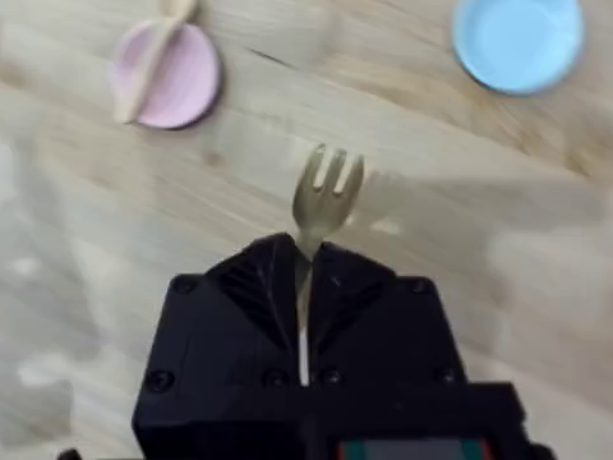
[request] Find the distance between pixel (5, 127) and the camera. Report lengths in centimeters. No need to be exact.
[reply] About 36 cm
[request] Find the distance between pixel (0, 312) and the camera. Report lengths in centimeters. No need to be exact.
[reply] About 37 cm
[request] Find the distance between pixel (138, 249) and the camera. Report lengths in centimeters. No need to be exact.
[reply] About 36 cm
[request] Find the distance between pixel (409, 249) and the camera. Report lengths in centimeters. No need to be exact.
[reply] About 33 cm
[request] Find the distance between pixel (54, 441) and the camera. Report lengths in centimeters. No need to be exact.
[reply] About 37 cm
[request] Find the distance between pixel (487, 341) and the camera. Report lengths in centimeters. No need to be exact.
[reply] About 33 cm
